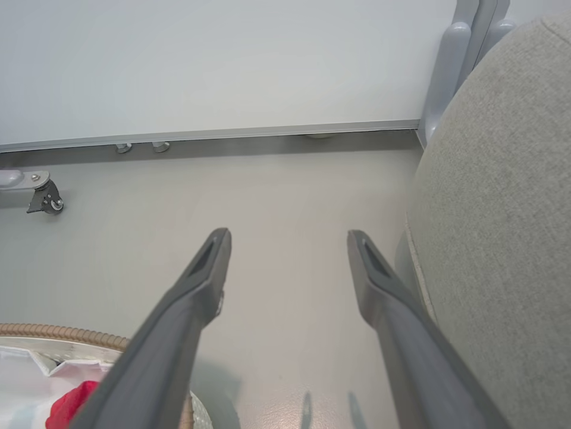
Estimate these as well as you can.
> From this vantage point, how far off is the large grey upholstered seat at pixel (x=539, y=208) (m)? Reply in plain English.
0.150 m or so.
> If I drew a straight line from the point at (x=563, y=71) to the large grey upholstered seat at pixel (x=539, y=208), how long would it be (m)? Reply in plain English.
Best guess: 0.081 m.
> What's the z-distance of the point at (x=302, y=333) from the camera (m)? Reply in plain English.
Maybe 0.382 m.
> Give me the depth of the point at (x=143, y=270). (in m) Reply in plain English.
Its depth is about 0.467 m.
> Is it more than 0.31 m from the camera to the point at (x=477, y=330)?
No.
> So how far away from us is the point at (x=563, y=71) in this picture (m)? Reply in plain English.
Roughly 0.159 m.
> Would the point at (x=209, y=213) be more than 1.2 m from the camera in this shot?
No.
